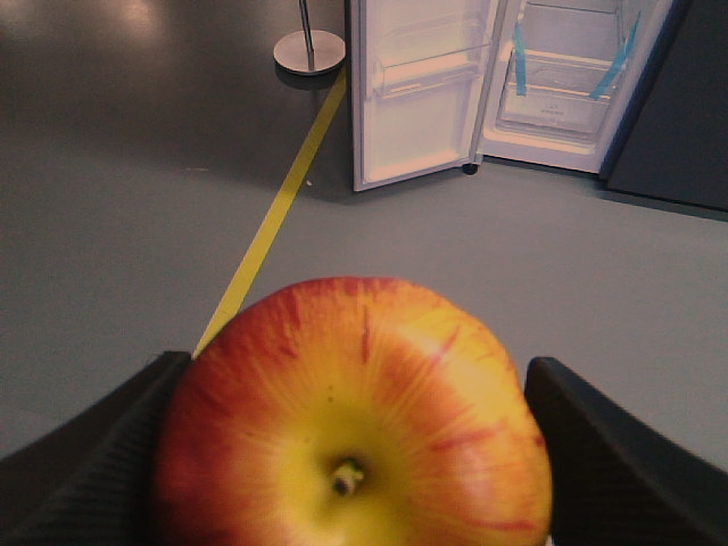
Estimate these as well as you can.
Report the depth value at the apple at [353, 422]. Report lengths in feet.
~0.3 ft
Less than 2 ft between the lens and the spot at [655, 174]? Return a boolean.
false
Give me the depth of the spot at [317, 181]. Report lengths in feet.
~5.6 ft
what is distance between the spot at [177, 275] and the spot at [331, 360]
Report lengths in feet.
~4.9 ft
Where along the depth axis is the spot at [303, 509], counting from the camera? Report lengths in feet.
~0.3 ft
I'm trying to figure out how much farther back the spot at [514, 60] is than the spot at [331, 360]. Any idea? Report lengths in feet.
~4.7 ft
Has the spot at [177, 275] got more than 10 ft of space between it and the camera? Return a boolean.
false
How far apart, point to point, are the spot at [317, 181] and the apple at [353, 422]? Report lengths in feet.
~5.4 ft
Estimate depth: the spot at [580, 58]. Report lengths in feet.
~4.9 ft
